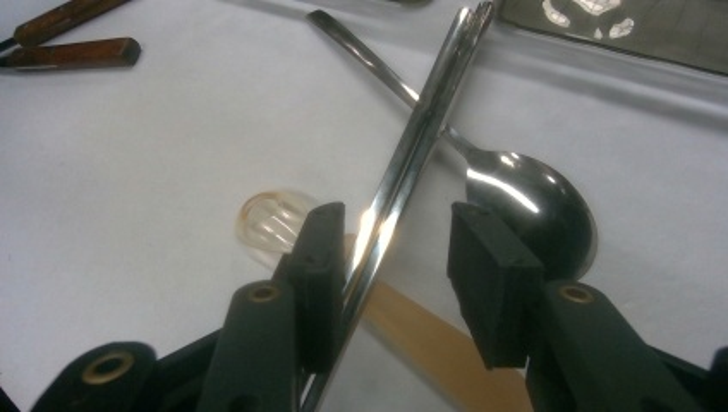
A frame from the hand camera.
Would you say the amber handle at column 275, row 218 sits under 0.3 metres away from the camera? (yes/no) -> Yes
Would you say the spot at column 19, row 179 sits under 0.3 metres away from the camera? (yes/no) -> Yes
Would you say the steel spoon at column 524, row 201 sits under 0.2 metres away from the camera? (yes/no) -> Yes
